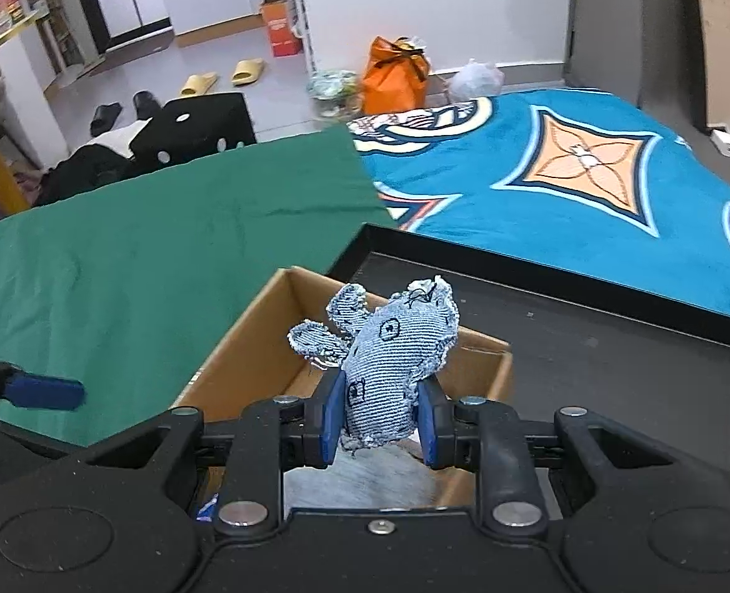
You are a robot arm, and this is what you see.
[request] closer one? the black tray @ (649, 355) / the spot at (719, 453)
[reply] The spot at (719, 453)
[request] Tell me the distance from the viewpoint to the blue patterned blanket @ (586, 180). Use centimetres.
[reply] 43.8 centimetres
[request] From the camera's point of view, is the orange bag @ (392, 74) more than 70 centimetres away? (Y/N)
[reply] Y
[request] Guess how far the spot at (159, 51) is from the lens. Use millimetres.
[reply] 2222 millimetres
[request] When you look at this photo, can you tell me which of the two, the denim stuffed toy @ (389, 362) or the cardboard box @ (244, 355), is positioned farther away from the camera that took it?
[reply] The cardboard box
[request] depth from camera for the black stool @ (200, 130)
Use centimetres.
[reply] 105.7 centimetres
